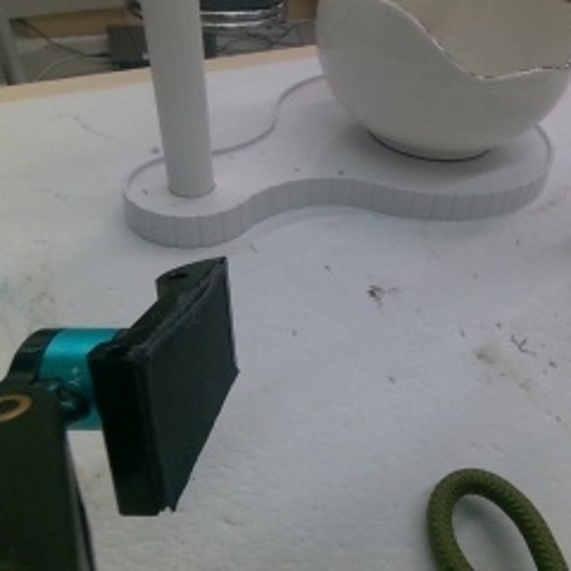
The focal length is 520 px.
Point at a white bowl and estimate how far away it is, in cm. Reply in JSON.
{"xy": [450, 70], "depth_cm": 22.1}
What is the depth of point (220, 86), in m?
0.342
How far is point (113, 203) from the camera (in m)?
0.240
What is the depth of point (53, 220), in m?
0.226
